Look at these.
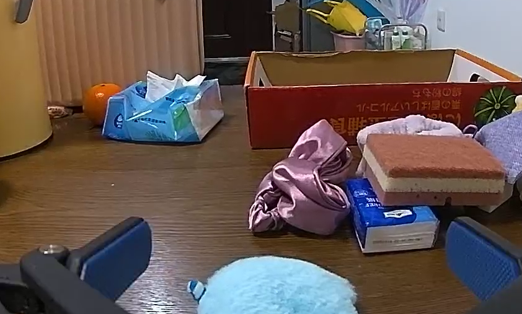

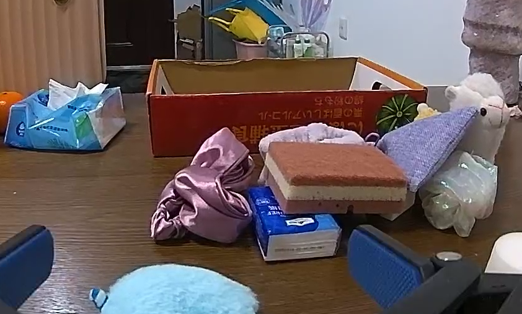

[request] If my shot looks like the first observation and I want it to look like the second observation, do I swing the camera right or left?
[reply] Right
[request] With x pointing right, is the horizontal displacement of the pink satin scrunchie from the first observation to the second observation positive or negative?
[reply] Negative
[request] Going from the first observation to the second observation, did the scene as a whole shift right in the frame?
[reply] No
